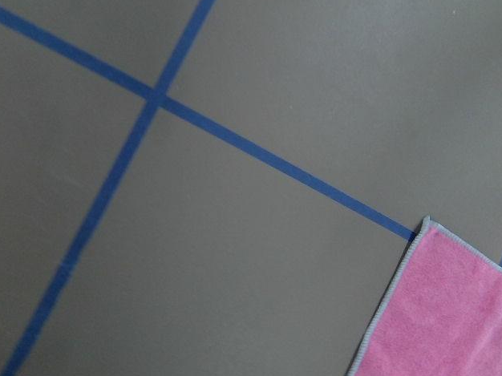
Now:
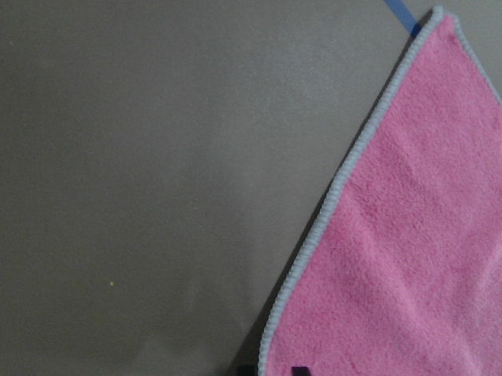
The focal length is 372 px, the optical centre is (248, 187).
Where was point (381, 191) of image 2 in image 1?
[388, 336]
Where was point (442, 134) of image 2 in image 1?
[431, 292]
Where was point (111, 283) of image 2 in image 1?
out of view
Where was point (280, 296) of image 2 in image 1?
out of view
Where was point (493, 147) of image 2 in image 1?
[475, 288]
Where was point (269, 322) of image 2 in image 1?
out of view
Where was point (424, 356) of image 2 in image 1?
out of view
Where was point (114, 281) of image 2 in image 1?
out of view
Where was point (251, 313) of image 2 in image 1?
out of view
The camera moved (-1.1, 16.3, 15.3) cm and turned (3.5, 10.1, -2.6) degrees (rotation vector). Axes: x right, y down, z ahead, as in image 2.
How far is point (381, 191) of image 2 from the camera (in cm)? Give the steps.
In image 1: (388, 336)
Lens distortion: small
With the camera's turn undone = (388, 336) rotated by (-3.5, -10.1, 2.6) degrees = (313, 360)
Shift in y = 360 − 191 = 169 px
Pixels from centre = 360 − 187 = 173 px
Depth = (focal length × move down − pixels from centre × move ahead) / shift = (372 × 16.3 − 173 × 15.3) / 169 = (6063.6 − 2646.9) / 169 = 3416.7 / 169 = 20.2 cm
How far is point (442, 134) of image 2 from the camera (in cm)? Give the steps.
In image 1: (431, 292)
Lens distortion: small
With the camera's turn undone = (431, 292) rotated by (-3.5, -10.1, 2.6) degrees = (353, 316)
Shift in y = 316 − 134 = 182 px
Pixels from centre = 316 − 187 = 129 px
Depth = (focal length × move down − pixels from centre × move ahead) / shift = (372 × 16.3 − 129 × 15.3) / 182 = (6063.6 − 1973.7) / 182 = 4089.9 / 182 = 22.5 cm
